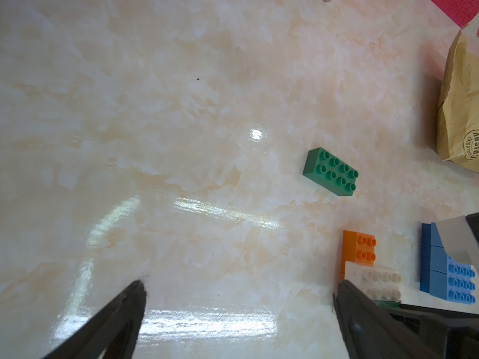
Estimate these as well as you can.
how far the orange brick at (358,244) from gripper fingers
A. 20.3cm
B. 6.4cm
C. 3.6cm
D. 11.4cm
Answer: A. 20.3cm
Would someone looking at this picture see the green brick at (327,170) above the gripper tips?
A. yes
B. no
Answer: A. yes
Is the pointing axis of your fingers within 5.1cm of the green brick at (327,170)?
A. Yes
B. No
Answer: B. No
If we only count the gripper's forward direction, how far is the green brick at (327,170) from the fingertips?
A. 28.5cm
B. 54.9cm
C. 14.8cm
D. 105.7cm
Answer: C. 14.8cm
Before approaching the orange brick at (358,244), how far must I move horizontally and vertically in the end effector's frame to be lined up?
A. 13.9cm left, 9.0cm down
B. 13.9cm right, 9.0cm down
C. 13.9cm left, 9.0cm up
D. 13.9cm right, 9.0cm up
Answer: B. 13.9cm right, 9.0cm down
